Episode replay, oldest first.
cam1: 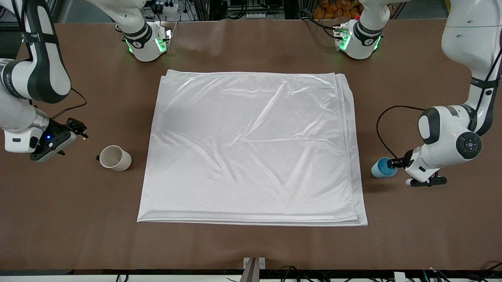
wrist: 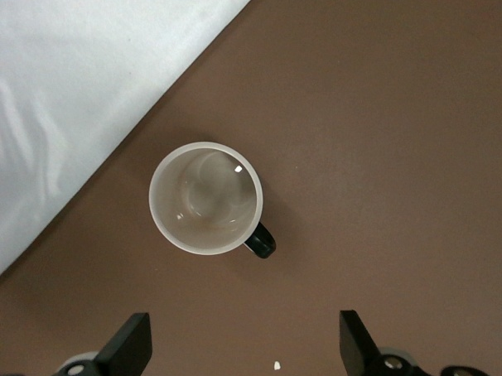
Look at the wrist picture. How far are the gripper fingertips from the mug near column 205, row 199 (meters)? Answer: Around 0.21 m
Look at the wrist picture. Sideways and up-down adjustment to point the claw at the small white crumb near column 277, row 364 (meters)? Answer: 0.03 m right, 0.16 m down
